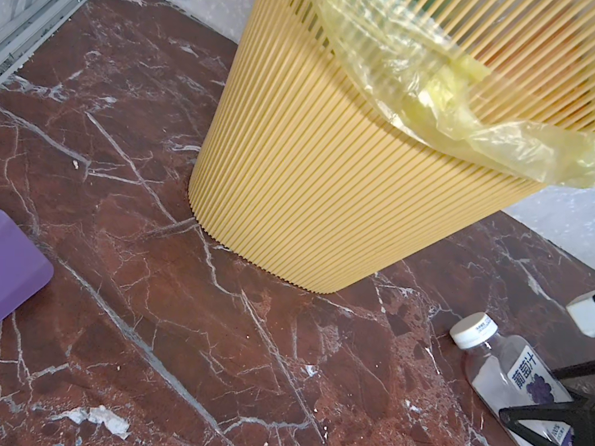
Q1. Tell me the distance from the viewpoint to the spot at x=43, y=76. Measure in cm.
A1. Roughly 35.3 cm from the viewpoint.

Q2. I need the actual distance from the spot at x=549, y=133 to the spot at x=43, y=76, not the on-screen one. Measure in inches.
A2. roughly 15.7 in

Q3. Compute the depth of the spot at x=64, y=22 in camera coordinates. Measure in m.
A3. Depth: 0.402 m.

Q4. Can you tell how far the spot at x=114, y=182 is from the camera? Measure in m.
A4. Around 0.339 m.

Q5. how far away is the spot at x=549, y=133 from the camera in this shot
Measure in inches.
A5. Around 8.0 in.

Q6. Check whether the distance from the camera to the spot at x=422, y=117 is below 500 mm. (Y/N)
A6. Y

